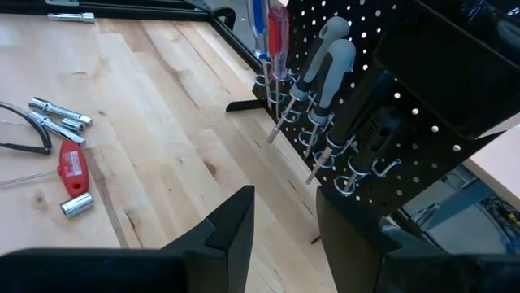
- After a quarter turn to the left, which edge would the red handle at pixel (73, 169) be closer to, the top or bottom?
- bottom
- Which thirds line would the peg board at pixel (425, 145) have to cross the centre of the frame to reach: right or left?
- left
